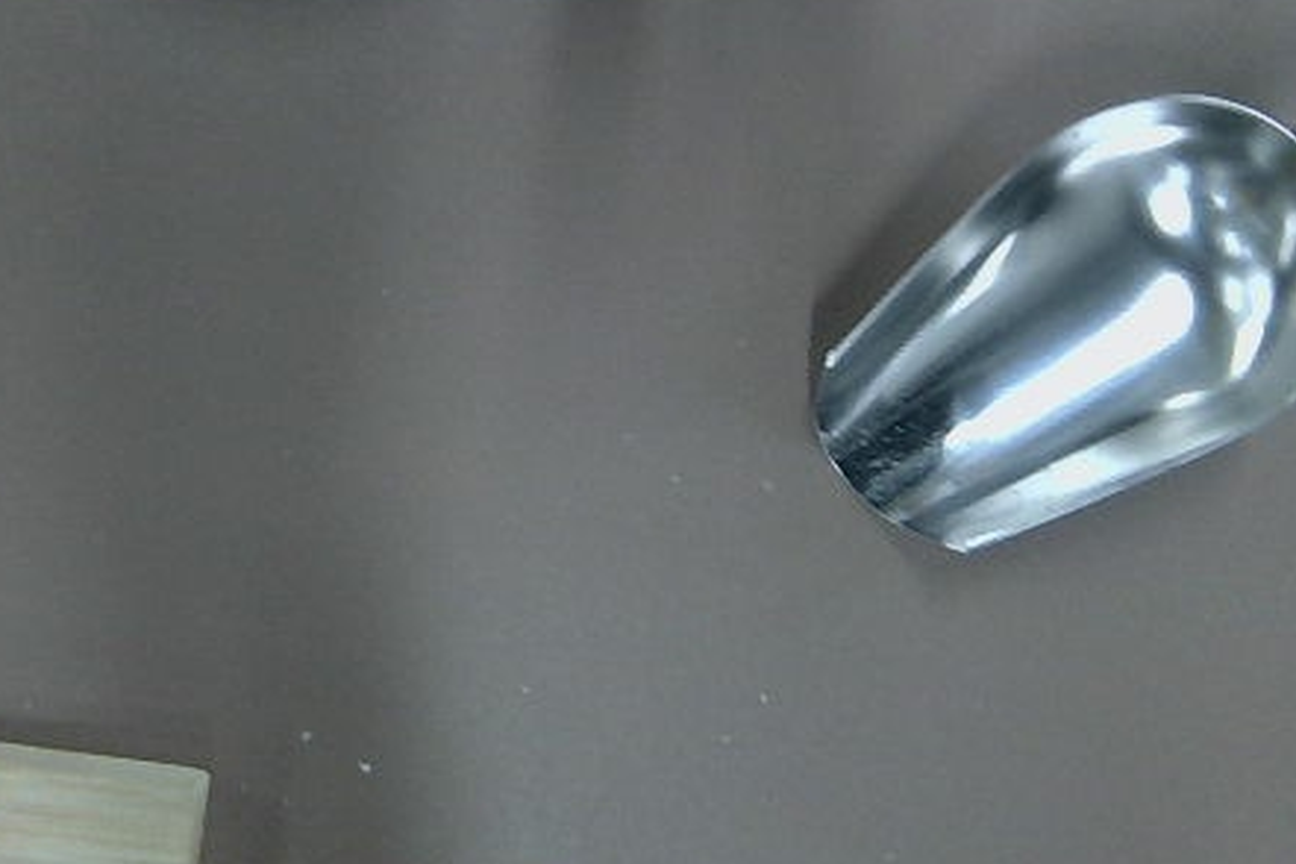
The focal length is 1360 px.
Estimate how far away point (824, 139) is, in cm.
40.0
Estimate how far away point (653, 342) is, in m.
0.399
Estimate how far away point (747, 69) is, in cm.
39.9
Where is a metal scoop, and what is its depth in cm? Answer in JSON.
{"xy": [1141, 295], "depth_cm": 37.9}
